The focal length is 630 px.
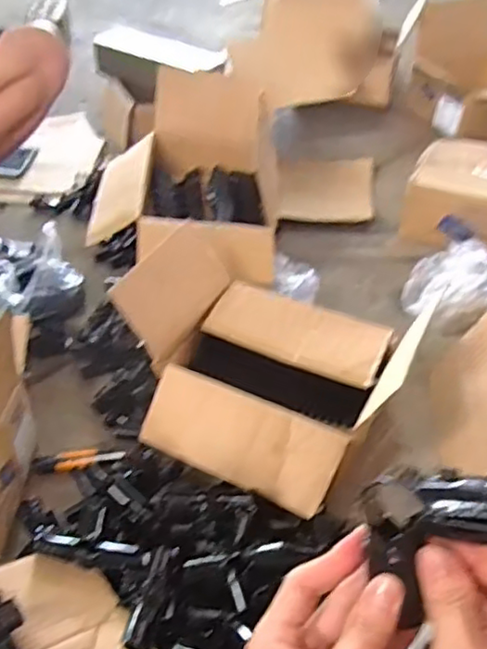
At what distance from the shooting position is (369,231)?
5.414 ft

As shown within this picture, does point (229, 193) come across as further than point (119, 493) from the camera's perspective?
Yes

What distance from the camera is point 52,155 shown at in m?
1.970

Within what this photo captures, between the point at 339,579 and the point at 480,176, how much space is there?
144.8 cm

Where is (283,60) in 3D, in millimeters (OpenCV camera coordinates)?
(120, -786, 2143)

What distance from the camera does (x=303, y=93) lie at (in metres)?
2.092

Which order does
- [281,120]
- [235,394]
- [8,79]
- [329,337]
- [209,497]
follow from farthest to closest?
[281,120]
[8,79]
[329,337]
[235,394]
[209,497]

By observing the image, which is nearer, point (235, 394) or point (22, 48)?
point (235, 394)

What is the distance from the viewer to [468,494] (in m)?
0.293

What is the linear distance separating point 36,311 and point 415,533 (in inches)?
44.44

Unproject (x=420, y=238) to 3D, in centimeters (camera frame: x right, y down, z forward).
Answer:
(41.6, -18.9, 156.6)

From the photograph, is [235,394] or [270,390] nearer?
[235,394]

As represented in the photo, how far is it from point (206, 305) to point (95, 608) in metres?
0.579

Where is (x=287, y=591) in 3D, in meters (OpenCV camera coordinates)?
(0.024, 0.144, 0.323)

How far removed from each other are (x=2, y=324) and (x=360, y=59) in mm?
1653

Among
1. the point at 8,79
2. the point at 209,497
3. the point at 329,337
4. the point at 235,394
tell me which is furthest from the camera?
the point at 8,79

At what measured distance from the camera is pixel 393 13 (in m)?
2.196

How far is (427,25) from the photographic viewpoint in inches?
86.85

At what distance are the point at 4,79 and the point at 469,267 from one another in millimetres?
1034

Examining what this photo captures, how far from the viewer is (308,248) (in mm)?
1607

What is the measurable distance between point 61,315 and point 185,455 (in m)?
0.540

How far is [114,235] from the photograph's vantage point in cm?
152.3

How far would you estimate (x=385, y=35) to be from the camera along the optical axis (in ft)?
7.194
